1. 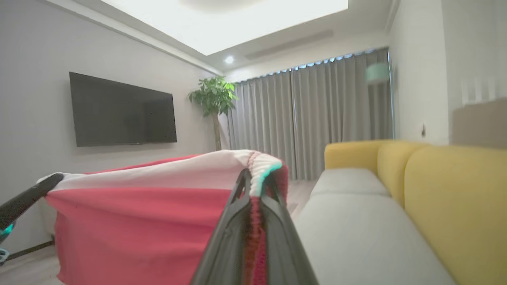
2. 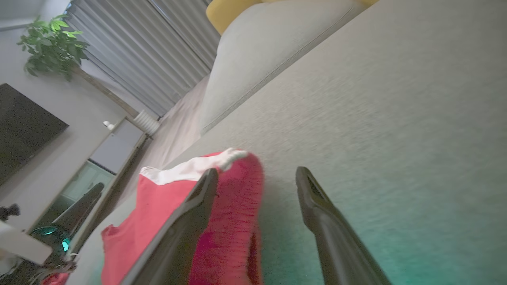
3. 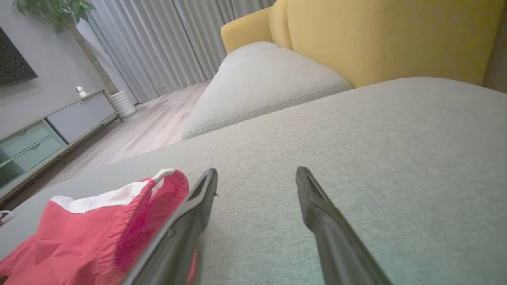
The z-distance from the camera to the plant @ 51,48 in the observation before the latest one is 2.24 m.
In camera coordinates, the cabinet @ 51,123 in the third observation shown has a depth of 1.82 m.
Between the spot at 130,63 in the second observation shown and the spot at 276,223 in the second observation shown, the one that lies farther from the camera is the spot at 130,63 in the second observation shown.
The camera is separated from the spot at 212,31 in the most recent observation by 3.16 m.
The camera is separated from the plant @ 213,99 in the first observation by 3.26 m.
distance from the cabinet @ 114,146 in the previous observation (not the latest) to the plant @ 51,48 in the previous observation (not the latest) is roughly 1.44 m
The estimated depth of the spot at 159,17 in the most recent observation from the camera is 3.03 m.
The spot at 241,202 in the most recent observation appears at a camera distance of 0.21 m.
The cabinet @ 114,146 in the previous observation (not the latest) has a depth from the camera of 2.37 m.
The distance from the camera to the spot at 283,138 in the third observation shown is 0.29 m.
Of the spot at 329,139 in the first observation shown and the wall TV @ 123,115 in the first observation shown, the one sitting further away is the spot at 329,139 in the first observation shown.
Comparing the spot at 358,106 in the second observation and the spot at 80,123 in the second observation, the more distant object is the spot at 80,123 in the second observation.
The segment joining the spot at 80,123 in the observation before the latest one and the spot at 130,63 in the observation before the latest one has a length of 1.45 m.
